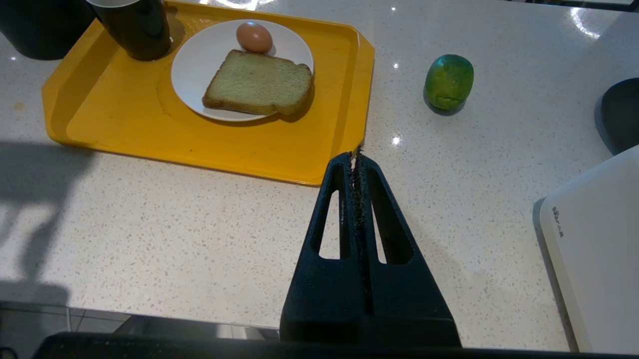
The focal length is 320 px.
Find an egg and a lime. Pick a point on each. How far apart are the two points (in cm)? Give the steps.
Egg: at (253, 35), depth ≈ 46.3 cm
Lime: at (451, 73), depth ≈ 41.7 cm
Difference in the image plane ≈ 27.8 cm
Depth difference = 46.3 − 41.7 = 4.6 cm
Distance = √(difference in the image plane² + depth difference²) = √(27.8² + 4.6²) = 28.2 cm
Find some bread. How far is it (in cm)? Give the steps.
Position in the image: (260, 85)
Opposite edges: (213, 77), (310, 90)
Size in pixels = √((310 − 213)² + (90 − 77)²) = 98 px
Real size ≈ 13.7 cm
Distance = focal length × real size / size in pixels = 320 × 13.7 / 98 = 44.7 cm
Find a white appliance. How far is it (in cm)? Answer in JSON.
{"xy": [589, 213], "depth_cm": 30.1}
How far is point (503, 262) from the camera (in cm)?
36.6
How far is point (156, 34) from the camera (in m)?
0.45
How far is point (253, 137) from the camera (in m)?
0.43
